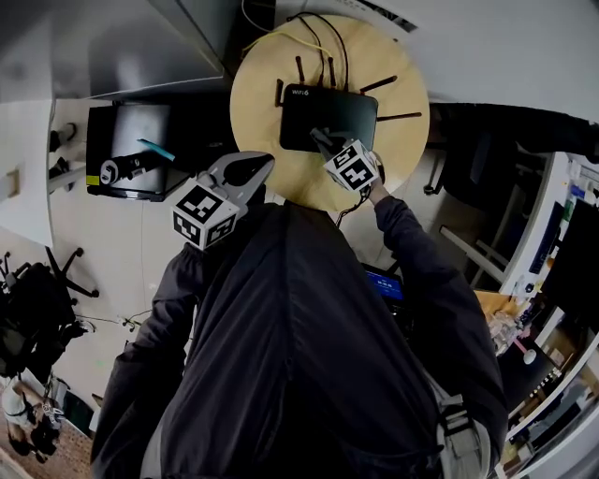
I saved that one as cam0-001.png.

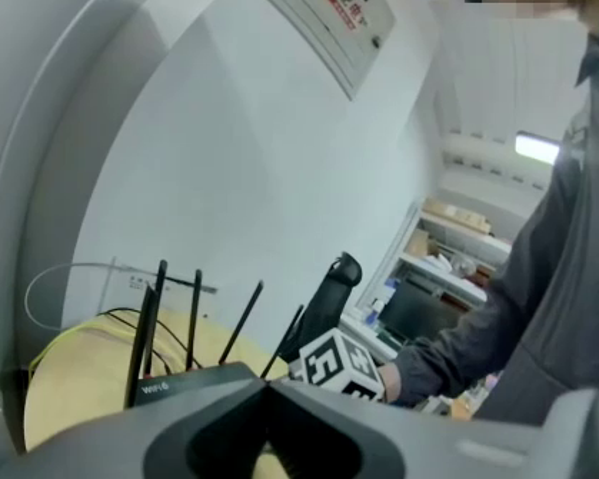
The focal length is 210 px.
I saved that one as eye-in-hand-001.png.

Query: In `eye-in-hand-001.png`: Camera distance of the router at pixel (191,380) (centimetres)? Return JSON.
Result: {"result_cm": 26.1}
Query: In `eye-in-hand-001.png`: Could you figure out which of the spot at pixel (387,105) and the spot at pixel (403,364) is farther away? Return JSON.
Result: {"result": "spot at pixel (387,105)"}
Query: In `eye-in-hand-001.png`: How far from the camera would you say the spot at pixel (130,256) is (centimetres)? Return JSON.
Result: {"result_cm": 41.3}
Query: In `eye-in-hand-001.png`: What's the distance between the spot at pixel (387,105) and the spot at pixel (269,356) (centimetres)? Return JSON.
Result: {"result_cm": 106.8}
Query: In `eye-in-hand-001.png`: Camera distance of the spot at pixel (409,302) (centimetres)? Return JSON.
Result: {"result_cm": 148.7}
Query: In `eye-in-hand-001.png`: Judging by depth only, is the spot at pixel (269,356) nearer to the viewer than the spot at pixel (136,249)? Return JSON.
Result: {"result": false}
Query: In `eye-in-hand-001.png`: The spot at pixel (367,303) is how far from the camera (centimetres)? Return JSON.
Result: {"result_cm": 182.5}
